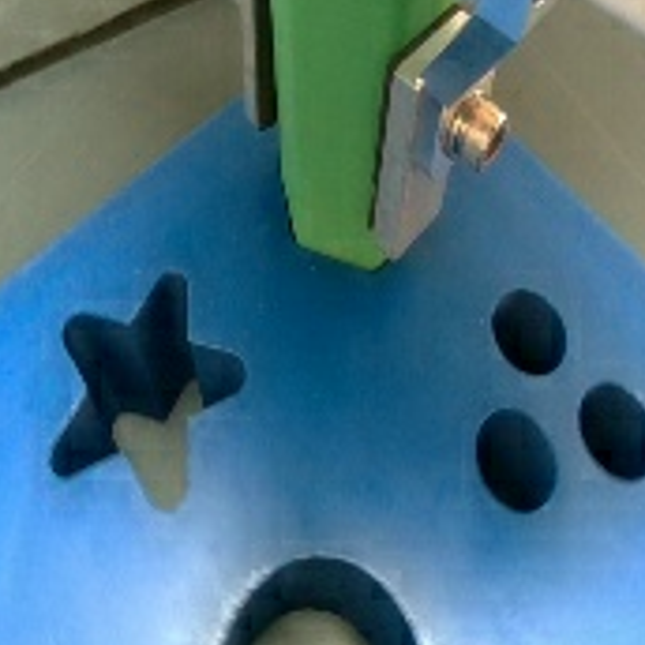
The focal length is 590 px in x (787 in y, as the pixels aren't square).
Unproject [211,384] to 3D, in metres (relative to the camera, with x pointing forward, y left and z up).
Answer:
(0.154, 0.029, -0.012)

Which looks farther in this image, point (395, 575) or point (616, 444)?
point (616, 444)

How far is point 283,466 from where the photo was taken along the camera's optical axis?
0.441 feet

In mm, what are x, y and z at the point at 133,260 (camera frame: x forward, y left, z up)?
(155, 51, 12)

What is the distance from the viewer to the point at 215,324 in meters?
0.149

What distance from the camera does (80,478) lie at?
133 mm

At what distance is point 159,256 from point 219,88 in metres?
0.103

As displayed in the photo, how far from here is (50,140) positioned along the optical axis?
0.224 m

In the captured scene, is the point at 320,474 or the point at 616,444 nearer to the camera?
the point at 320,474

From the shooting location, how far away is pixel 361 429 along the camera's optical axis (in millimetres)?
140

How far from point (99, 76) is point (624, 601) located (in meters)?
0.227

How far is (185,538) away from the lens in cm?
12.7

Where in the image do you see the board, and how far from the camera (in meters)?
(399, 429), 0.140 meters

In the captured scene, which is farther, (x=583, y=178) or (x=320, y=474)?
(x=583, y=178)

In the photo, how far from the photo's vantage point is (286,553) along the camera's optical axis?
0.416 feet

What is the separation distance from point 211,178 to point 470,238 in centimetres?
7.5

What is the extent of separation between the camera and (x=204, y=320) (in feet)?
0.491

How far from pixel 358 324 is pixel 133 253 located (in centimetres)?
6.2
